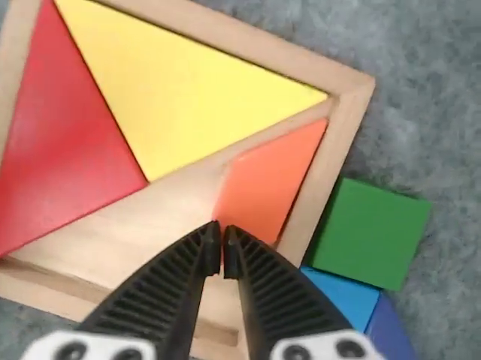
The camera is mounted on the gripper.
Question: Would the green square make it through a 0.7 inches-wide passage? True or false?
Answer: false

